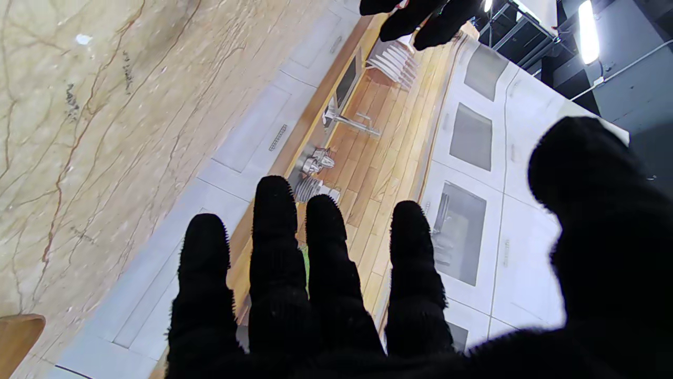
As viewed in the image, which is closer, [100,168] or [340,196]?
[100,168]

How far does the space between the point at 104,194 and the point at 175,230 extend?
242mm

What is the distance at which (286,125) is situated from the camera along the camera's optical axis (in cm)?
68.1

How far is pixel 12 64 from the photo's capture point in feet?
0.523

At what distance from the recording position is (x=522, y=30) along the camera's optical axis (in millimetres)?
3053

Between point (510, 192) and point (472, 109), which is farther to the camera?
point (472, 109)

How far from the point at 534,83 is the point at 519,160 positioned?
38.7cm

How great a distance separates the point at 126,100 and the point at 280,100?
464 mm

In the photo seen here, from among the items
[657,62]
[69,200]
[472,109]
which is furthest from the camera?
[657,62]

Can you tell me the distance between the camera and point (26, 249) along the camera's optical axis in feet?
0.792

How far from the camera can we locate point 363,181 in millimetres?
651

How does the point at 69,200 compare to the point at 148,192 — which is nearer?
the point at 69,200

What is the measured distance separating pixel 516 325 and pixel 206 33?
0.748m

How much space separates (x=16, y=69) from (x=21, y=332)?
0.257 metres

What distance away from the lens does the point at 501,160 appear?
797 millimetres

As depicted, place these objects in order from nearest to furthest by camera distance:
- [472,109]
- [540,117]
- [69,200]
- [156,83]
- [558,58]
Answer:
1. [69,200]
2. [156,83]
3. [472,109]
4. [540,117]
5. [558,58]

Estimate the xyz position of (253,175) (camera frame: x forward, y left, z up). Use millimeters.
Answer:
(615, 177, 29)

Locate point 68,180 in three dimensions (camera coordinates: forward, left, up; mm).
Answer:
(247, 233, 7)

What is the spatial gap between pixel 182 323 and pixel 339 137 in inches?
24.42

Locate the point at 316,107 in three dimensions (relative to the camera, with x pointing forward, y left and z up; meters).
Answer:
(0.714, 0.048, 0.203)

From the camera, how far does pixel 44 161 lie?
214 mm

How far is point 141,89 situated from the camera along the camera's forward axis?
27.5cm

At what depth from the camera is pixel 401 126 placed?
0.743m
